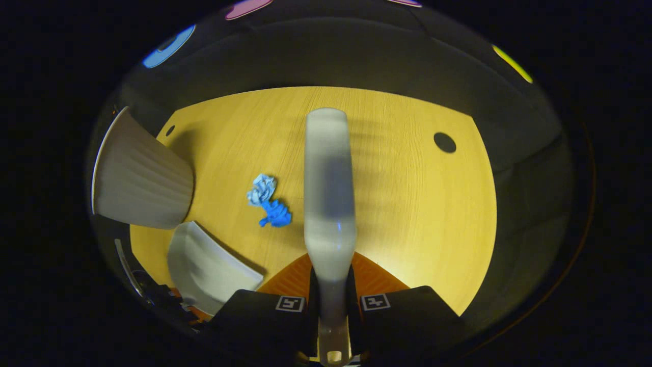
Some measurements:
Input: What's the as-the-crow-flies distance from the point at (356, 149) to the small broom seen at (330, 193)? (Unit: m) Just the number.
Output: 0.169
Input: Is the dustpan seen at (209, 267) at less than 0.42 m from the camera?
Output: yes
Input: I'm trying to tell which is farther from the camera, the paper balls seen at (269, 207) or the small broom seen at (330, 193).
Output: paper balls
